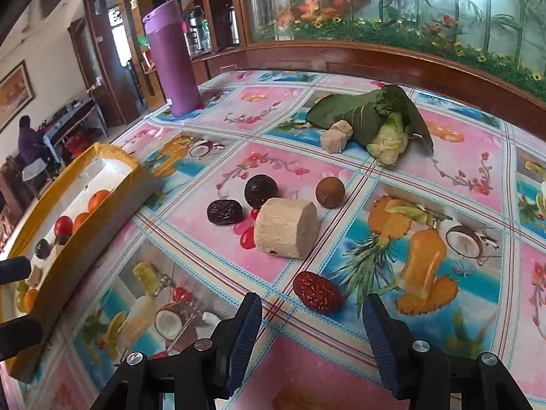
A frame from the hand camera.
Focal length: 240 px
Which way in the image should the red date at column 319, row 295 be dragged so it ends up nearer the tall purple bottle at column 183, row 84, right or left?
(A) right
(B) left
(B) left

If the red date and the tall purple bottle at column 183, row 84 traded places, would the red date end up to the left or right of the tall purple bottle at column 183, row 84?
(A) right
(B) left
(B) left

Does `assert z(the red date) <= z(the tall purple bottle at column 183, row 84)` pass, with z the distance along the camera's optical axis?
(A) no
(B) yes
(B) yes

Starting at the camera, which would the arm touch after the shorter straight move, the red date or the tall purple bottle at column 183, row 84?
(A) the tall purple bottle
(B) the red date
(B) the red date

